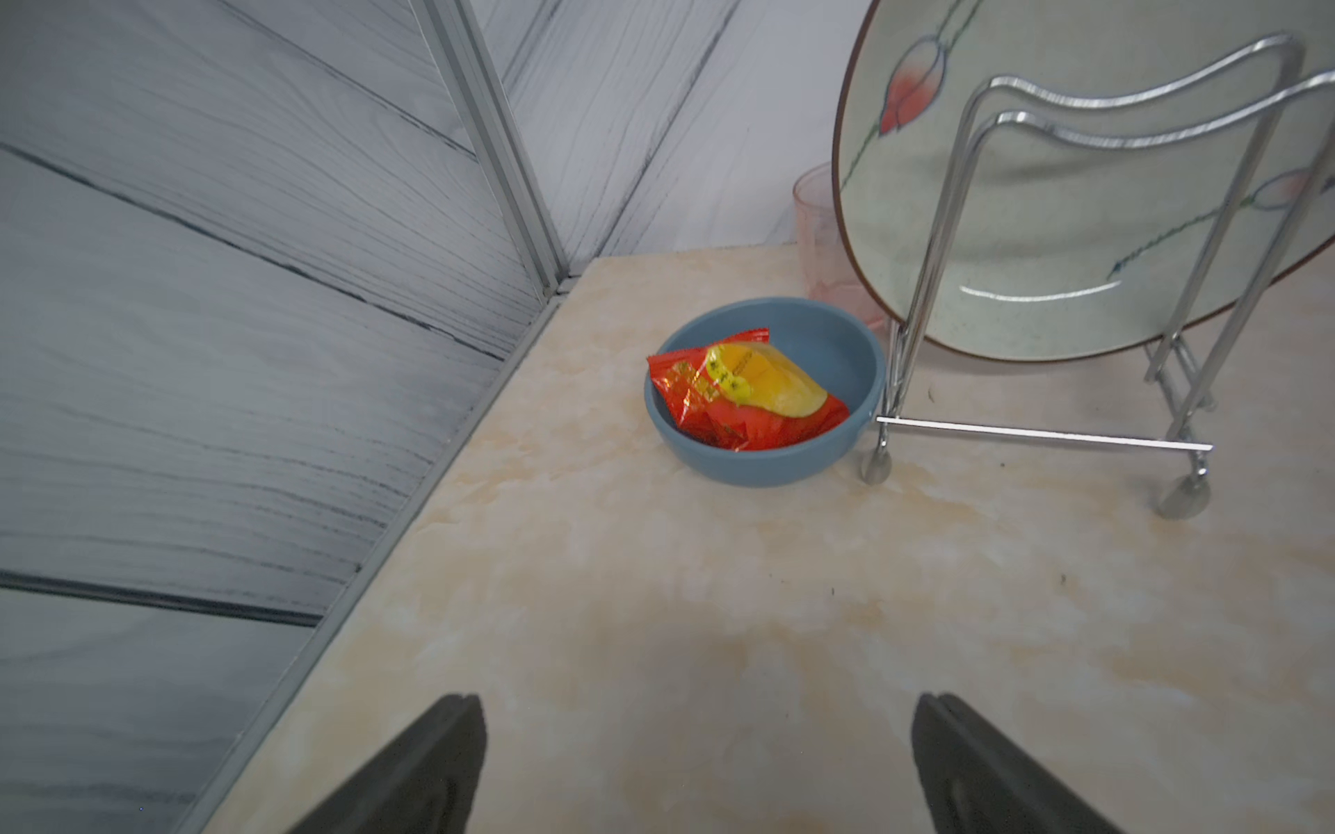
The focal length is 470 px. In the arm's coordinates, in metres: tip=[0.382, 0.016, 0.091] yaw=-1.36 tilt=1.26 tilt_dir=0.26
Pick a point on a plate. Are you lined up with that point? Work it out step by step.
Plate: at (1082, 227)
Going straight down, the gripper lands at: (726, 796)
Error right in the picture ≈ 0.154 m
Error up in the picture ≈ 0.145 m
Picture right, in the arm's axes = (cos(yaw), sin(yaw)) = (cos(-1.36), sin(-1.36)) = (0.209, -0.978)
Picture up, in the arm's axes = (-sin(yaw), cos(yaw)) = (0.978, 0.209)
Move = error right × picture right + error up × picture up = 0.154 × (0.209, -0.978) + 0.145 × (0.978, 0.209) = (0.174, -0.120) m
Target = tip + move = (0.382, 0.016) + (0.174, -0.120) = (0.556, -0.104) m
Length of the move = √(0.174² + (-0.120)²) = 0.211 m
Lined up (within 0.02 m)? 0.211 ≥ 0.02, so no
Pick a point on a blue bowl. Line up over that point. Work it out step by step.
Blue bowl: at (831, 345)
Going straight down, the gripper lands at: (726, 796)
Error right in the picture ≈ 0.072 m
Error up in the picture ≈ 0.176 m
Picture right, in the arm's axes = (cos(yaw), sin(yaw)) = (cos(-1.36), sin(-1.36)) = (0.209, -0.978)
Picture up, in the arm's axes = (-sin(yaw), cos(yaw)) = (0.978, 0.209)
Move = error right × picture right + error up × picture up = 0.072 × (0.209, -0.978) + 0.176 × (0.978, 0.209) = (0.187, -0.034) m
Target = tip + move = (0.382, 0.016) + (0.187, -0.034) = (0.569, -0.018) m
Length of the move = √(0.187² + (-0.034)²) = 0.190 m
Already lined up (within 0.02 m)? 0.190 ≥ 0.02, so no
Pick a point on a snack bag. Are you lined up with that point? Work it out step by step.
Snack bag: at (744, 401)
Going straight down, the gripper lands at: (726, 796)
Error right in the picture ≈ 0.023 m
Error up in the picture ≈ 0.133 m
Picture right, in the arm's axes = (cos(yaw), sin(yaw)) = (cos(-1.36), sin(-1.36)) = (0.209, -0.978)
Picture up, in the arm's axes = (-sin(yaw), cos(yaw)) = (0.978, 0.209)
Move = error right × picture right + error up × picture up = 0.023 × (0.209, -0.978) + 0.133 × (0.978, 0.209) = (0.135, 0.005) m
Target = tip + move = (0.382, 0.016) + (0.135, 0.005) = (0.517, 0.021) m
Length of the move = √(0.135² + 0.005²) = 0.135 m
Lined up (within 0.02 m)? 0.135 ≥ 0.02, so no
